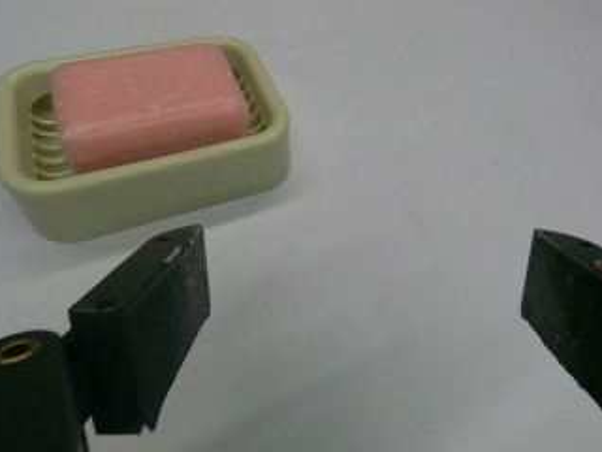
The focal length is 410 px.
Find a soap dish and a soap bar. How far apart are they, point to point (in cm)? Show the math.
Soap dish: pixel (78, 206), depth ≈ 16.5 cm
Soap bar: pixel (149, 104), depth ≈ 17.0 cm
Gap across the image ≈ 5.1 cm
Depth gap = 17.0 − 16.5 = 0.5 cm
Total distance = √(gap across the image² + depth gap²) = √(5.1² + 0.5²) = 5.1 cm
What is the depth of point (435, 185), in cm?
22.3
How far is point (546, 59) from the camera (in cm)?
30.7
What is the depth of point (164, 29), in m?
0.270
